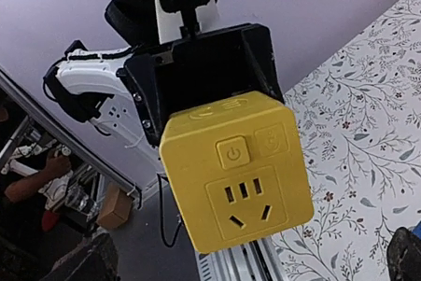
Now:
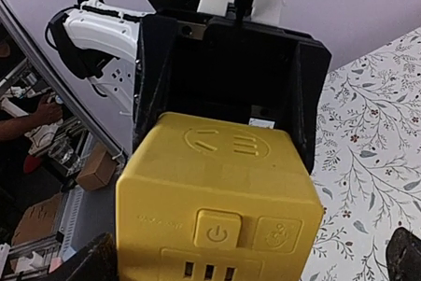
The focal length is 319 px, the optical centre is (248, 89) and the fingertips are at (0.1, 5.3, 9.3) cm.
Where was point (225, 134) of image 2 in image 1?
[215, 106]
